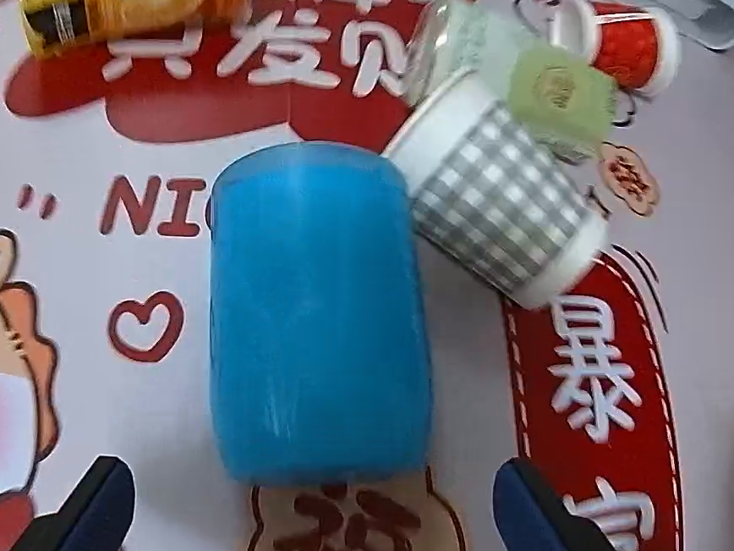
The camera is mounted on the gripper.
Would a stick that only spans the distance from the camera to the grey checked paper cup at (x=490, y=197) be long enough to touch the red paper cup at (x=632, y=45) from the camera? Answer: no
If the wrist turned the camera toward the grey checked paper cup at (x=490, y=197), would it be turning left or right? Answer: right
Along the image's horizontal, which way should someone push the red paper cup at (x=632, y=45) to move it toward the blue cup at (x=321, y=373), right or left? Answer: left
If this image were a map with north pointing up, which of the blue cup at (x=321, y=373) or the red paper cup at (x=632, y=45) would lie further north? Answer: the red paper cup
If y counts upward from the bottom of the image, does min(y of the red paper cup at (x=632, y=45), y of the grey checked paper cup at (x=490, y=197)) equal the y of the red paper cup at (x=632, y=45)? Answer: no
If you edit the photo so the grey checked paper cup at (x=490, y=197) and the blue cup at (x=321, y=373) trade places, would the blue cup at (x=321, y=373) then be on the right or left of the grey checked paper cup at (x=490, y=197)? Answer: right
